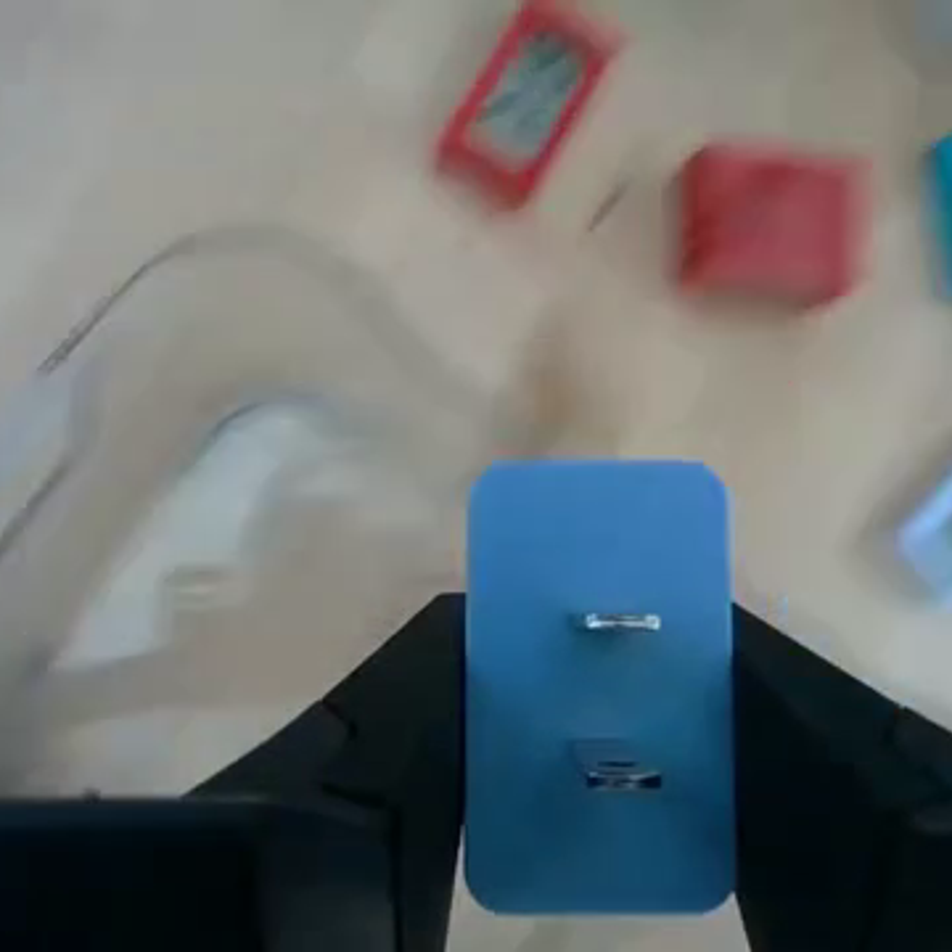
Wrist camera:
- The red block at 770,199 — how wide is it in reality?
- About 61mm.
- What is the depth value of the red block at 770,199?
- About 285mm.
